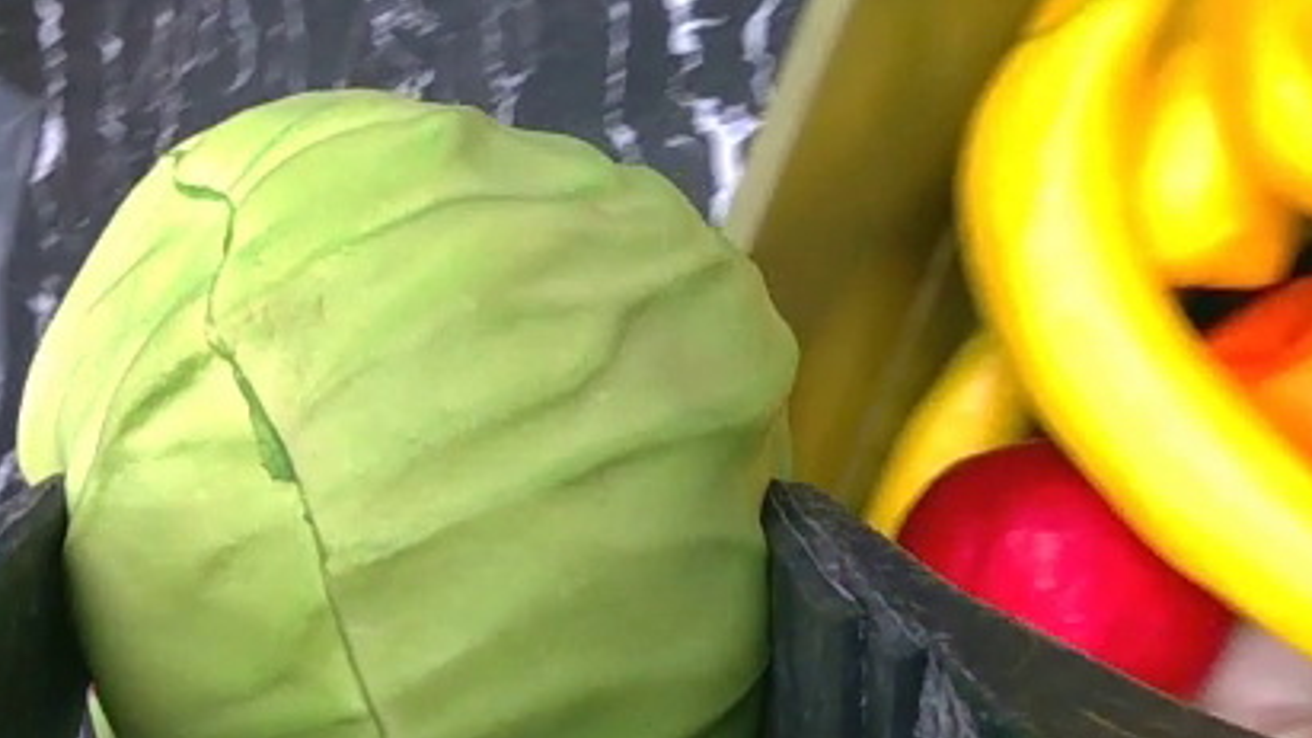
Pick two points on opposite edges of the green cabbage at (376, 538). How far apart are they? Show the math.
Physical span ≈ 6.4 cm
Endpoints: (72, 511), (765, 574)
Span in pixels = √((765 - 72)² + (574 - 511)²) = 696 px
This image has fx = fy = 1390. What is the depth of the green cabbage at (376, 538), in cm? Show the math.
Distance = focal length × physical span / span in pixels = 1390 × 6.4 / 696 = 12.8 cm
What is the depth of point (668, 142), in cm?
46.4
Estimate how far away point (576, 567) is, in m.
0.117
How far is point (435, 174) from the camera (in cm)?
12.9
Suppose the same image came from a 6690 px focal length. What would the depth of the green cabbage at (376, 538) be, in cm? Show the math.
Distance = focal length × physical span / span in pixels = 6690 × 6.4 / 696 = 61.5 cm
